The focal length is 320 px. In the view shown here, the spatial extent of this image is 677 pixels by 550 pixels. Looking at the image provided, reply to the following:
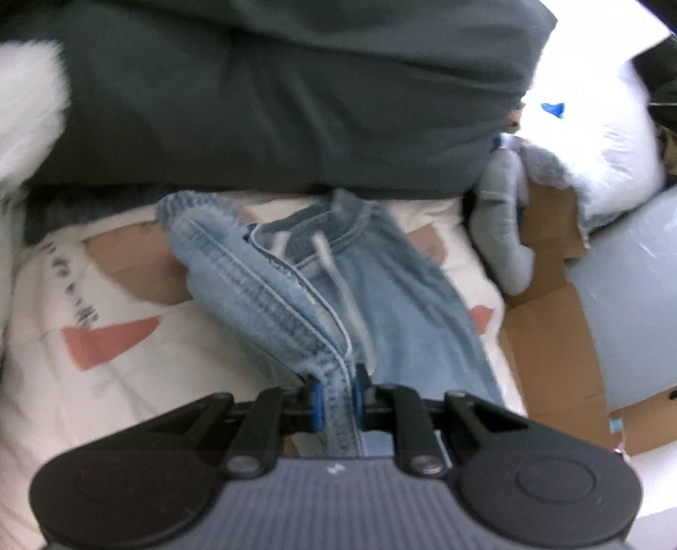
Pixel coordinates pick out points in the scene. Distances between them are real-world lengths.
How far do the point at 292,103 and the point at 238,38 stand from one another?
0.094m

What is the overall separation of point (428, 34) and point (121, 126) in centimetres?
32.2

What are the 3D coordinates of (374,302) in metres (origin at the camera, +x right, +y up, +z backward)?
(0.048, -0.005, -0.380)

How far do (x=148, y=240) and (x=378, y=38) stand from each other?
0.311m

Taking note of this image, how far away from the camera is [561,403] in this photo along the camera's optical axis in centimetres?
61.0

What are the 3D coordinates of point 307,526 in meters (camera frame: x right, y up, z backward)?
(-0.004, -0.038, -0.042)

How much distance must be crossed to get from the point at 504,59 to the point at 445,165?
19.6 centimetres

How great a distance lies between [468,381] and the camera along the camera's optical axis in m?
0.475

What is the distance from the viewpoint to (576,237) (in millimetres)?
565

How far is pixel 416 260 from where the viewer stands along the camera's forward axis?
458 mm

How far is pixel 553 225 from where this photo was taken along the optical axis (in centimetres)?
59.9

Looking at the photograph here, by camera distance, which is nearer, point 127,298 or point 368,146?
point 127,298

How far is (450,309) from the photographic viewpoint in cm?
46.8

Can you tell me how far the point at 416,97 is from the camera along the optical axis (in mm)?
320

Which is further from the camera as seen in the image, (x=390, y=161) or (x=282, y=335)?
(x=390, y=161)

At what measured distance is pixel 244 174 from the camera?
1.099 feet

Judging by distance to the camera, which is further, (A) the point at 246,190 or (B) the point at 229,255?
(A) the point at 246,190

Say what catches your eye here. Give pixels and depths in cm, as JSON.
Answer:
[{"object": "jeans", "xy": [381, 296], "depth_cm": 40.1}, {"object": "dark grey cushion", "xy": [296, 93], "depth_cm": 26.8}]
